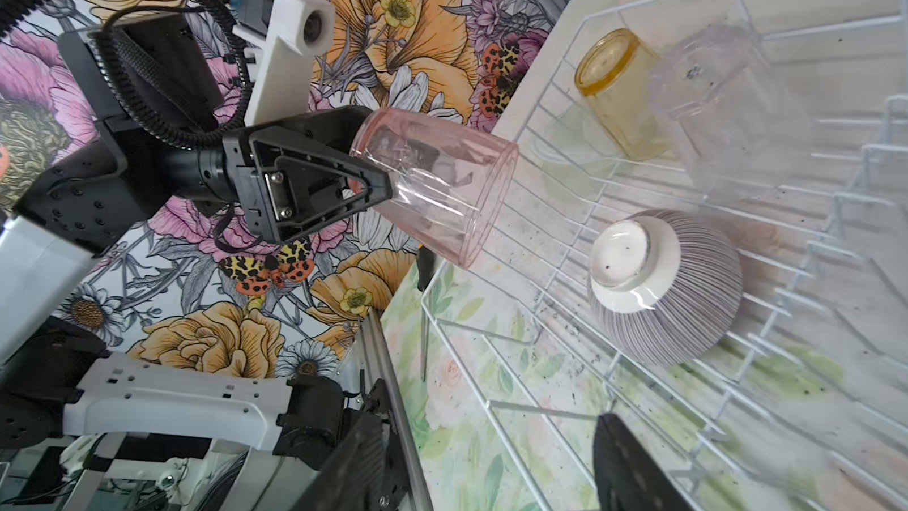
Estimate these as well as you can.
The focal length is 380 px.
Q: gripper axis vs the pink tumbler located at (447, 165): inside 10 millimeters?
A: No
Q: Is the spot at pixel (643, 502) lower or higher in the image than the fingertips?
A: In the image, the spot at pixel (643, 502) appears lower than the fingertips.
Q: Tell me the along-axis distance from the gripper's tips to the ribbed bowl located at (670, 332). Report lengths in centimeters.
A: 12.4 centimeters.
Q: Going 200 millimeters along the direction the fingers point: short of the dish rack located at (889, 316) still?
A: No
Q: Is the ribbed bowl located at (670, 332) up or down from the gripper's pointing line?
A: To aim directly at the ribbed bowl located at (670, 332), the end effector must shift, in its own frame, down.
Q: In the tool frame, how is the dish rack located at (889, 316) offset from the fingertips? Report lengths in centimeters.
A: Using the gripper's own axes, the move from the fingertips to the dish rack located at (889, 316) is 22.5 centimeters right, 5.1 centimeters down and 10.2 centimeters forward.
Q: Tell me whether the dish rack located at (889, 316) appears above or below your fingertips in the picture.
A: The dish rack located at (889, 316) appears above the fingertips in the picture.
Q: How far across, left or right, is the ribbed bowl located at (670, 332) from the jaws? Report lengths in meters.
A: Best guess: 0.119 meters right.
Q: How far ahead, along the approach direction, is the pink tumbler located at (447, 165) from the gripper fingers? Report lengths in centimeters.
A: About 15.3 centimeters, forward only.
